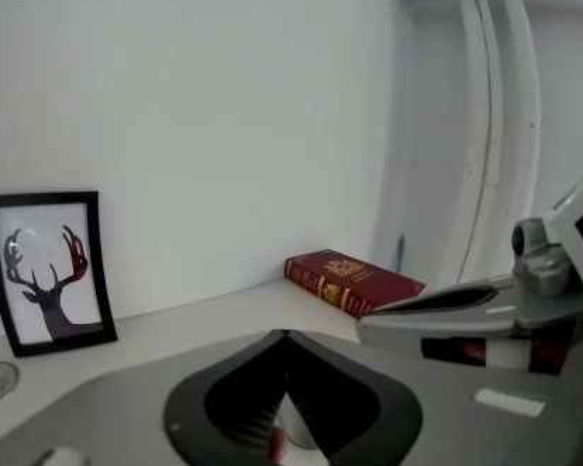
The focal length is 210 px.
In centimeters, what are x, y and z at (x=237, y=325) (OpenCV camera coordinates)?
(-8.5, 14.9, 31.7)

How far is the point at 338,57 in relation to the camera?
1.465 ft

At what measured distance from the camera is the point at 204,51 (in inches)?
9.96

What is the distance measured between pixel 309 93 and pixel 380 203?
51.5 centimetres

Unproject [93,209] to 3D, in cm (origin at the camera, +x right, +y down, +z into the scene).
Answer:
(-24.7, -2.8, 20.5)

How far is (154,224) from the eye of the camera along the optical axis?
0.279 meters

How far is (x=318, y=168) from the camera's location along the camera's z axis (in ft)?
1.631

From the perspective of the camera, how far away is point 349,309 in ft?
1.222

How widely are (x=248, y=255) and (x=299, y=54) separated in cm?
44.0

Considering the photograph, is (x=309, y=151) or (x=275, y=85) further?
(x=309, y=151)

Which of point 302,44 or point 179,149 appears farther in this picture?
point 302,44

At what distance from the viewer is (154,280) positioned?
11.52 inches

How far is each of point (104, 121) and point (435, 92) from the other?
1199mm

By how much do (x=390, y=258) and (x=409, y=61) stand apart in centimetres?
95.6

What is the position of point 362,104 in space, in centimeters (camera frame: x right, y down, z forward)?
(21.6, -38.3, 56.2)

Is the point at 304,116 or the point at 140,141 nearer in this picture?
the point at 140,141

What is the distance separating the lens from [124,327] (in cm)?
25.0

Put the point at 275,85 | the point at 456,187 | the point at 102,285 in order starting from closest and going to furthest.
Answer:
1. the point at 102,285
2. the point at 275,85
3. the point at 456,187

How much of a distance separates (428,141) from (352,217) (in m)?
0.607

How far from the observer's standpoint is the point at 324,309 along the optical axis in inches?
15.51

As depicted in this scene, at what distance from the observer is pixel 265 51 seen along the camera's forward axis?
1.043 feet

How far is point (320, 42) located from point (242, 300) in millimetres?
599

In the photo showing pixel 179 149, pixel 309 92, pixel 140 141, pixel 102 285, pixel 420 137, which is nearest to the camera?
pixel 102 285
